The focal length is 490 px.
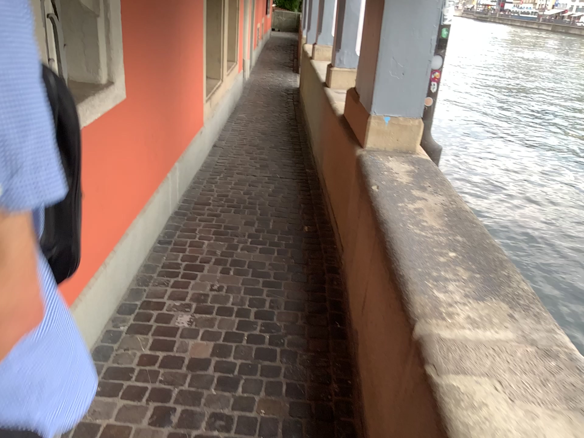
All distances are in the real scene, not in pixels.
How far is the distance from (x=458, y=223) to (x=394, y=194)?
33 centimetres

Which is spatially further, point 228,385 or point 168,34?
point 168,34

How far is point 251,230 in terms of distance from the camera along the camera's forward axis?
318 cm

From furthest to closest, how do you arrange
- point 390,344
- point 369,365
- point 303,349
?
1. point 303,349
2. point 369,365
3. point 390,344

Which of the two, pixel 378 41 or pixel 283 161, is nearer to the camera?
pixel 378 41

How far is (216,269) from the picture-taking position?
269cm

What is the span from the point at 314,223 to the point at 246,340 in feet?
4.50

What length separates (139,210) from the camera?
8.57ft

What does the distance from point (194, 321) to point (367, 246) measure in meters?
0.87

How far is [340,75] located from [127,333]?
121 inches

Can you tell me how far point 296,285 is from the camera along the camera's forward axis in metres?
2.61

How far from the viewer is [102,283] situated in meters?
2.11

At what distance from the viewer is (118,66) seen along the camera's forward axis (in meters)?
2.14

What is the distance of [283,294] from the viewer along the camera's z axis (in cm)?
252

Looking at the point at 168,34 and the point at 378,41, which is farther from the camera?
the point at 168,34

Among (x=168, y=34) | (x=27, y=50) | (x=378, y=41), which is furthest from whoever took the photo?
(x=168, y=34)

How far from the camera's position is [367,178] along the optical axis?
2301 millimetres

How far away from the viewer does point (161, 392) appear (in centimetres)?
182

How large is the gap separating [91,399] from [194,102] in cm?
347

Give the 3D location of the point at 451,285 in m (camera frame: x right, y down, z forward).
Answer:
(0.49, 0.20, 1.44)

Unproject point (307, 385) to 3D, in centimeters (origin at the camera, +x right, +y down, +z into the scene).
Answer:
(8, 66, 194)

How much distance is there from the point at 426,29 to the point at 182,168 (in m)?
1.98

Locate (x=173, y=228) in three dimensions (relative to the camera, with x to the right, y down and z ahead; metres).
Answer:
(-0.73, 0.06, 3.12)
